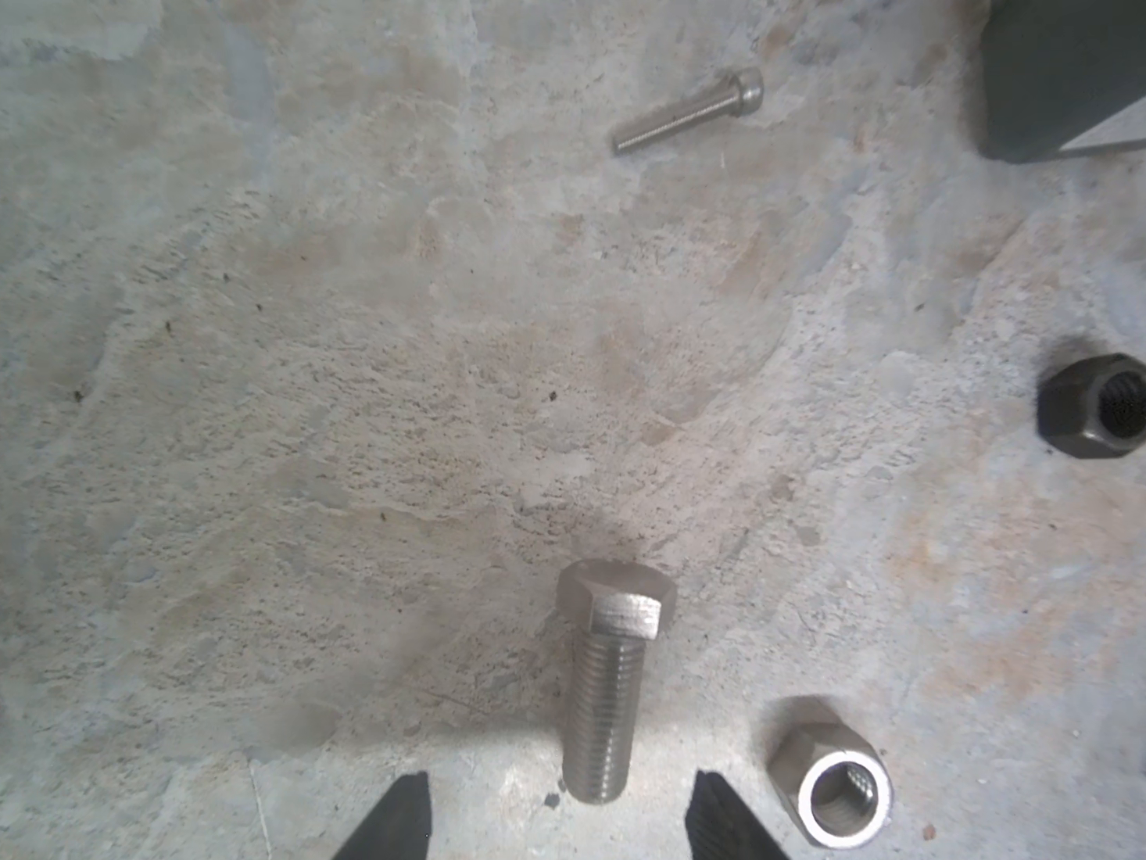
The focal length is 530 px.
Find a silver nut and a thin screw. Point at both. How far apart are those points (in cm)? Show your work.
Silver nut: at (829, 776), depth ~ 12.9 cm
Thin screw: at (735, 99), depth ~ 12.0 cm
Gap in the image plane ~ 15.1 cm
Depth gap = 12.9 - 12.0 = 0.9 cm
Total distance = sqrt(gap in the image plane**2 + depth gap**2) = sqrt(15.1**2 + 0.9**2) = 15.1 cm
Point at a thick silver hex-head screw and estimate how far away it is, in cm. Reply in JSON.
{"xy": [615, 600], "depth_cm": 11.7}
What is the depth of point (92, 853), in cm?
12.3
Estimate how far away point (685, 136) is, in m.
0.12
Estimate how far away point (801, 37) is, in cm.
12.3
